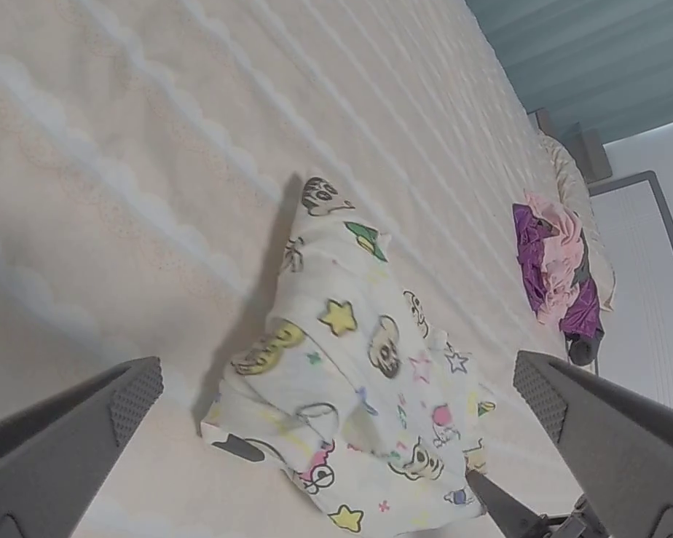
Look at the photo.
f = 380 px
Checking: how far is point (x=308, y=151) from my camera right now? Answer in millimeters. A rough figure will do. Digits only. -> 317
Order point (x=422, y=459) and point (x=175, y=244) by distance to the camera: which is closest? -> point (x=175, y=244)
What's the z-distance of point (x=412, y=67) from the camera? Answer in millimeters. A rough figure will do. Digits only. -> 535
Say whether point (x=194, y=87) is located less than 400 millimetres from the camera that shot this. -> Yes.
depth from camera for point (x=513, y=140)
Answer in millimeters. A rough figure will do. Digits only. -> 997
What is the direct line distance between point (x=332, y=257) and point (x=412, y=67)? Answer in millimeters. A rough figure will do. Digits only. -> 447
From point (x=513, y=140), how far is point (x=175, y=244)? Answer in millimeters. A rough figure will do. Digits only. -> 1057
